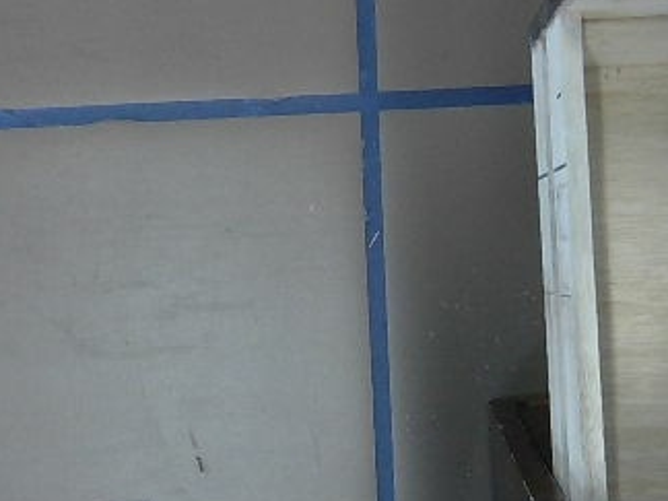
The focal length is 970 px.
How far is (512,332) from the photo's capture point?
518 mm

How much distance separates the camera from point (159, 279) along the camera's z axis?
0.523 meters

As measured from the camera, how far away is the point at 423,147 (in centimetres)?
50.9

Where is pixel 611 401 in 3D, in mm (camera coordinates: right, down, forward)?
(115, 62, 393)

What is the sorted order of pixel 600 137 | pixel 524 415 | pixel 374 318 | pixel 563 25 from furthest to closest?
1. pixel 374 318
2. pixel 524 415
3. pixel 600 137
4. pixel 563 25

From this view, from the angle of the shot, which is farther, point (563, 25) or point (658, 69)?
point (658, 69)

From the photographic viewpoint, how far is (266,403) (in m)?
0.528

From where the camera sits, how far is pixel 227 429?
531 millimetres

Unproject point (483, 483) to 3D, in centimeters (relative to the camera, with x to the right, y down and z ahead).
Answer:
(8.3, 12.9, 52.8)

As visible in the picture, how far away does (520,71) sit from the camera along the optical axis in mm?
502

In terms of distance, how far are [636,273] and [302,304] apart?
191 mm

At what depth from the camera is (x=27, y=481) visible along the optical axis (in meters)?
0.539

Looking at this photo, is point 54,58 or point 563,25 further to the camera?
point 54,58

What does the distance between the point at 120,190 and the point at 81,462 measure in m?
0.153

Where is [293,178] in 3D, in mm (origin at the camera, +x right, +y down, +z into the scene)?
(-21, -38, 513)

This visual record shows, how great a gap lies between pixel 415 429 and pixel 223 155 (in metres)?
0.181

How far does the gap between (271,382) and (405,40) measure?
0.644 ft

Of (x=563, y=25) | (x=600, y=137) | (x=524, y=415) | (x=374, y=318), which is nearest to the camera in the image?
(x=563, y=25)

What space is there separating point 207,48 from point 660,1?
0.819 feet

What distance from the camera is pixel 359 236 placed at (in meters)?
0.516

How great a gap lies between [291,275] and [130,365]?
0.101m

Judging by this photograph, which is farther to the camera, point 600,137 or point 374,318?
point 374,318

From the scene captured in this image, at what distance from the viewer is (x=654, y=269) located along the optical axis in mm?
394
